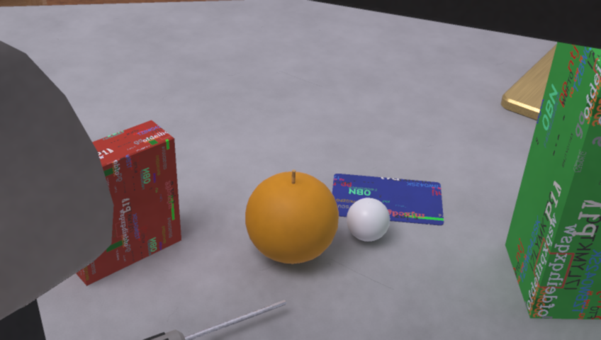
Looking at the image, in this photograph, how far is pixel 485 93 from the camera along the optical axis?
74.2 centimetres

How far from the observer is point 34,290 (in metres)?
0.269

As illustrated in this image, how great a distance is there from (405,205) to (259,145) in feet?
0.459

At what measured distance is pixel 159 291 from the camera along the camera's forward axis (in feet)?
1.679

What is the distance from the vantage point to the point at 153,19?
84.7 cm

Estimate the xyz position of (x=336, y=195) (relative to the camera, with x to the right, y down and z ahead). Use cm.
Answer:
(2.8, 2.0, 60.3)

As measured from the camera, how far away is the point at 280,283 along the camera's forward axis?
522 mm

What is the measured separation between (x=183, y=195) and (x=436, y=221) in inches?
7.64

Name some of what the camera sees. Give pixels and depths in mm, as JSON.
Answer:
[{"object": "card", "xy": [394, 195], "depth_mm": 605}]

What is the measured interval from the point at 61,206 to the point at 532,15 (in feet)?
0.533

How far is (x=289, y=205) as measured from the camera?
50.3 centimetres

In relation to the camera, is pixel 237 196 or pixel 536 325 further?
pixel 237 196

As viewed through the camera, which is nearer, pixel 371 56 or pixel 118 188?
pixel 118 188

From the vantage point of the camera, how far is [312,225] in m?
0.504

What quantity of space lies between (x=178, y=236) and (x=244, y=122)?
0.545ft

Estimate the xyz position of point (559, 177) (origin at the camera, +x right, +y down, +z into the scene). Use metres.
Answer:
(0.154, 0.004, 0.458)

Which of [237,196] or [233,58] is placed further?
[233,58]

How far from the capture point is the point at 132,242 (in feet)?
1.709
